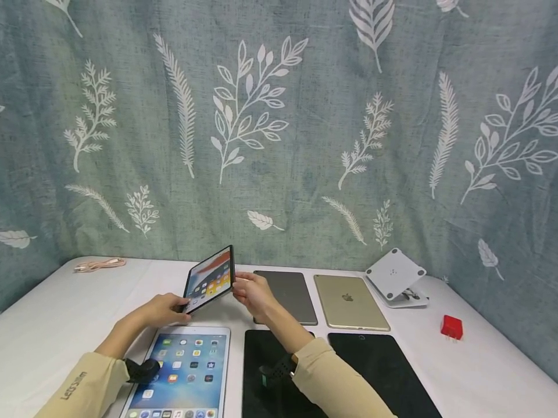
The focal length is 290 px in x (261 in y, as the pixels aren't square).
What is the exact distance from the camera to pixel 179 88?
58.2cm

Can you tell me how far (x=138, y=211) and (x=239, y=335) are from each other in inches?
16.12

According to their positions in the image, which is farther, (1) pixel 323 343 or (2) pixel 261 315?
(2) pixel 261 315

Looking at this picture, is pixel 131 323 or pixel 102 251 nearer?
pixel 131 323

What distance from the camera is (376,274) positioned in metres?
0.75

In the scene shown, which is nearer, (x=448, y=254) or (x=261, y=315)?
(x=261, y=315)

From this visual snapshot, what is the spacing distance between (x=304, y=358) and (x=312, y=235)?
1.348 feet

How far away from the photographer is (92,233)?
0.72 m

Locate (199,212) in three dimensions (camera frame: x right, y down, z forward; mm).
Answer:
(-199, 10, 718)

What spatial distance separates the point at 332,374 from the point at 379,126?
57.9cm

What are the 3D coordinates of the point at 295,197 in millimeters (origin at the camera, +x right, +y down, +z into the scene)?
(41, -32, 724)

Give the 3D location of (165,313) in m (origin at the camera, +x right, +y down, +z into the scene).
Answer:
(-0.189, 0.193, 0.476)

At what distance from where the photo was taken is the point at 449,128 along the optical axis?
26.43 inches

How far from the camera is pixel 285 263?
79.6 cm

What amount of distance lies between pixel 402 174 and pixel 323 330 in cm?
44.8

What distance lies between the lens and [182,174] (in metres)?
0.68

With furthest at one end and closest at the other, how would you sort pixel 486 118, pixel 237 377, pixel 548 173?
pixel 486 118 → pixel 548 173 → pixel 237 377

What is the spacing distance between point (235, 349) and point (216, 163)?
0.42 meters

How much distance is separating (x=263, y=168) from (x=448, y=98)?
451mm

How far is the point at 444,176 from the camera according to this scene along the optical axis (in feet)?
2.34

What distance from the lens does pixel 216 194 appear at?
2.248 ft

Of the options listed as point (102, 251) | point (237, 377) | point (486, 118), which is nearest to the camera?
point (237, 377)

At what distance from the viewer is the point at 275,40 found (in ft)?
1.92
